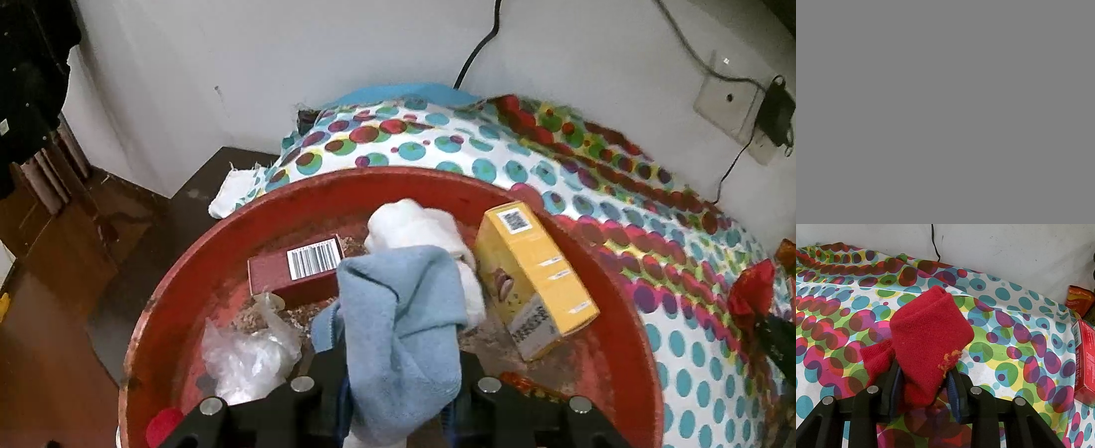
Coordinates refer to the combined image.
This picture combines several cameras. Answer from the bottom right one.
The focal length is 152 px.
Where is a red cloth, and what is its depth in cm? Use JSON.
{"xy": [928, 335], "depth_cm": 9.0}
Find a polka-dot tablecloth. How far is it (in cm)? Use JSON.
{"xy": [801, 377], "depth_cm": 11.2}
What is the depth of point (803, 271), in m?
0.23
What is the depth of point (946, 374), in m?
0.10
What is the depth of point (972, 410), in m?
0.07
